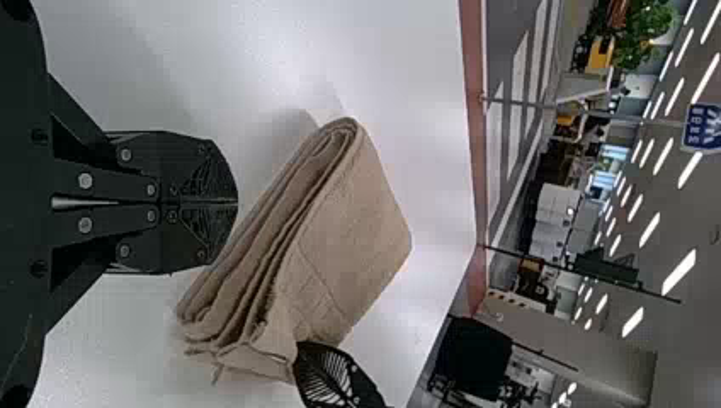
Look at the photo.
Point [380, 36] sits 34.1cm from the camera.
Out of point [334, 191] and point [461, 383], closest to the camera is point [334, 191].
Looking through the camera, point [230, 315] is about 25.3cm away.
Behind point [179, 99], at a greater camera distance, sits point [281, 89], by 6.0cm.
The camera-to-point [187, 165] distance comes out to 14.8cm.
